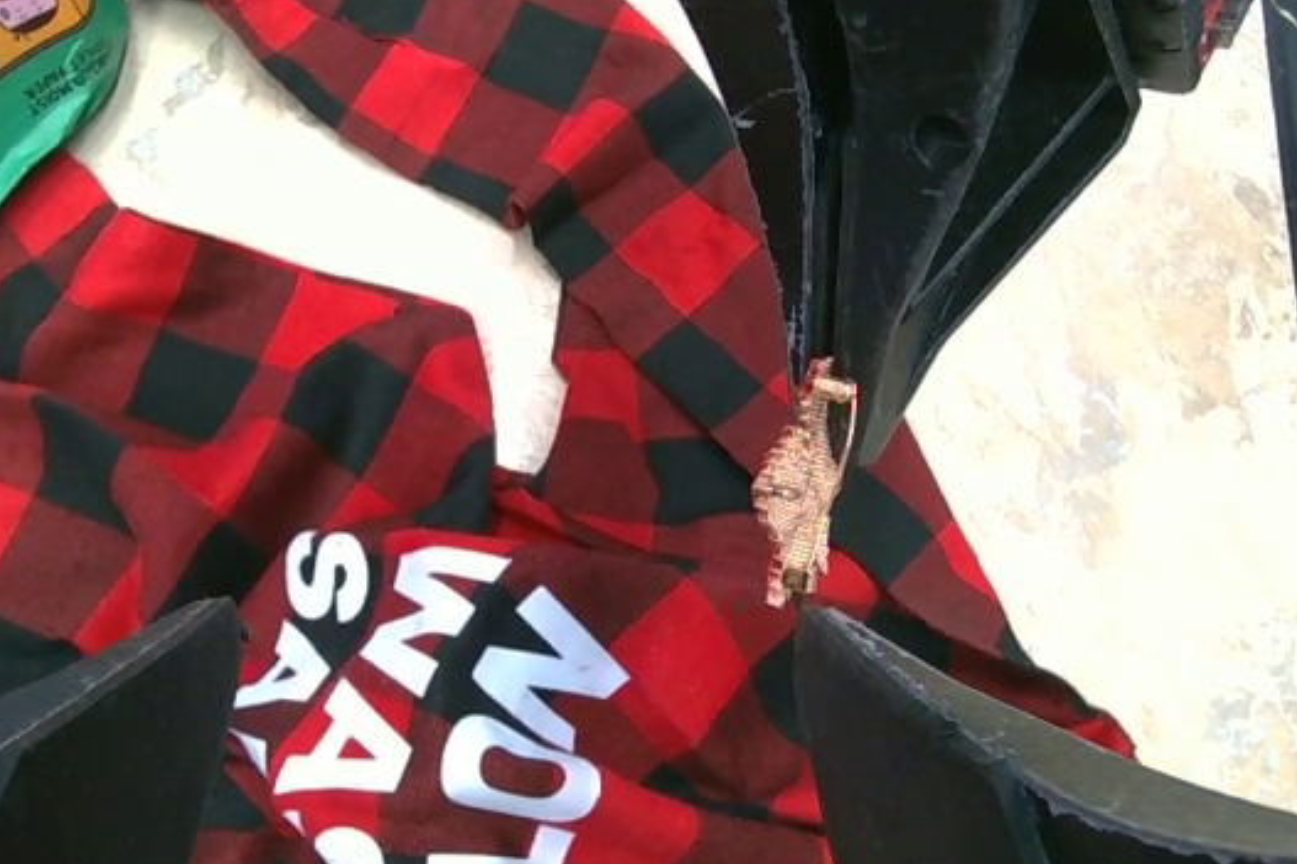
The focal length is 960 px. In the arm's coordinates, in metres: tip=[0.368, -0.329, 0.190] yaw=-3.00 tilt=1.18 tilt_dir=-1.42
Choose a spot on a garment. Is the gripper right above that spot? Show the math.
Garment: at (515, 806)
Spot straight below the gripper: (539, 699)
Offset right in the image ≈ -0.005 m
Offset up in the image ≈ -0.027 m
Image right, in the arm's axes = (cos(yaw), sin(yaw)) = (cos(-3.00), sin(-3.00)) = (-0.990, -0.141)
Image up, in the arm's axes = (-sin(yaw), cos(yaw)) = (0.141, -0.990)
Move = offset right * image right + offset up * image up = -0.005 * (-0.990, -0.141) + (-0.027) * (0.141, -0.990) = (0.001, 0.027) m
New position = tip + move = (0.368, -0.329) + (0.001, 0.027) = (0.369, -0.302) m
Length of the move = sqrt(0.001^2 + 0.027^2) = 0.027 m
Lined up (within 0.02 m)? 0.027 >= 0.02, so no
